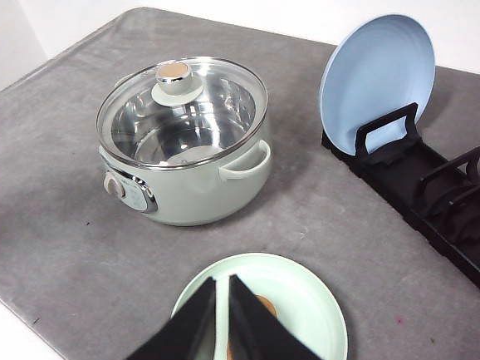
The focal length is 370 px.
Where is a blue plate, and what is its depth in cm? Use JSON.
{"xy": [381, 70], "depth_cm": 55.8}
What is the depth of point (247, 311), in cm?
9.8
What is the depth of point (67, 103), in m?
0.806
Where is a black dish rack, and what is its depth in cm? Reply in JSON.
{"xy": [401, 180], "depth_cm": 55.6}
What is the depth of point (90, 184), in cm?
64.1
